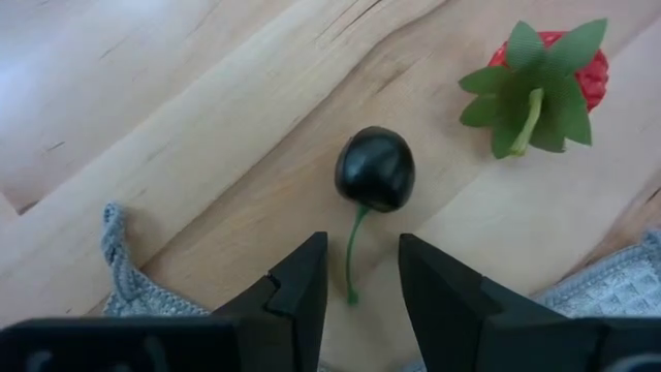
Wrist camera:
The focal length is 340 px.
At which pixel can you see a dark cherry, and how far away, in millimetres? 376,168, 98 millimetres
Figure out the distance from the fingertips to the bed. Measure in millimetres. Bed not visible.
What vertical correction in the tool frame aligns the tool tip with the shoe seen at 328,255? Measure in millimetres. Can't see any shoe.
